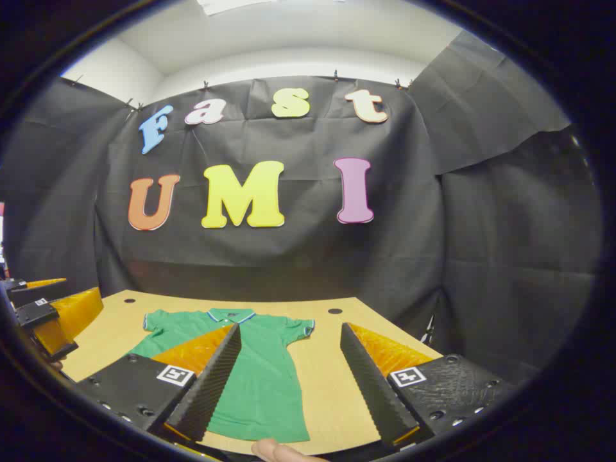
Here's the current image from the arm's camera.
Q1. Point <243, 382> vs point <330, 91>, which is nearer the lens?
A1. point <243, 382>

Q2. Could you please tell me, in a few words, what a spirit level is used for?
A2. Checking whether a surface is level

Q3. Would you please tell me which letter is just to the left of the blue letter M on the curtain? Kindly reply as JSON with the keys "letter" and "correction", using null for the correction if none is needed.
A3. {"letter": "U", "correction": "The letter M is yellow, not blue."}

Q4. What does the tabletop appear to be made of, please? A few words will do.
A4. Light-coloured wood or wood laminate

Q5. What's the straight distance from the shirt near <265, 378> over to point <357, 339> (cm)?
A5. 35.5

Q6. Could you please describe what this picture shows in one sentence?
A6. A wide-angle view shows a green collared shirt laid out on a table in front of black gripper jaws, with large letters spelling "Fast UMI" on a dark curtain behind it.

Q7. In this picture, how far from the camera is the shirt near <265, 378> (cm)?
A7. 31.6

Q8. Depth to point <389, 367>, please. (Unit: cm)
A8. 7.5

